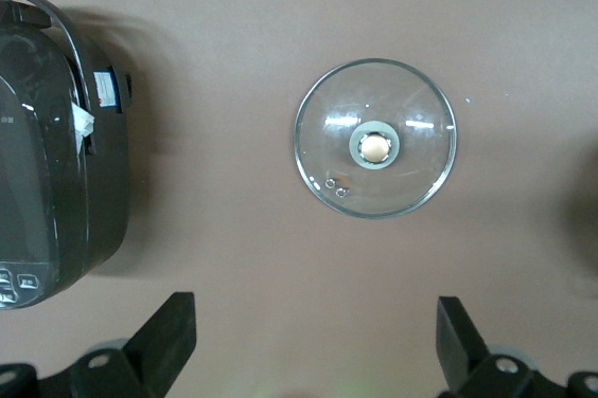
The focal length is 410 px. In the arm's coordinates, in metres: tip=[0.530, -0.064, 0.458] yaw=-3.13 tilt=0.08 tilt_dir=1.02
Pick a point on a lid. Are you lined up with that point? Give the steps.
Lid: pixel (375, 131)
Where the gripper would land: (349, 156)
Error right in the picture: about 0.039 m
Error up in the picture: about 0.041 m
Picture right, in the arm's axes = (cos(yaw), sin(yaw)) = (cos(-3.13), sin(-3.13)) = (-1.000, -0.012)
Picture up, in the arm's axes = (-sin(yaw), cos(yaw)) = (0.012, -1.000)
Move = error right * picture right + error up * picture up = 0.039 * (-1.000, -0.012) + 0.041 * (0.012, -1.000) = (-0.039, -0.041) m
New position = tip + move = (0.530, -0.064) + (-0.039, -0.041) = (0.491, -0.105) m
Distance to move = sqrt((-0.039)^2 + (-0.041)^2) = 0.057 m
Lined up (within 0.02 m)? 0.057 >= 0.02, so no
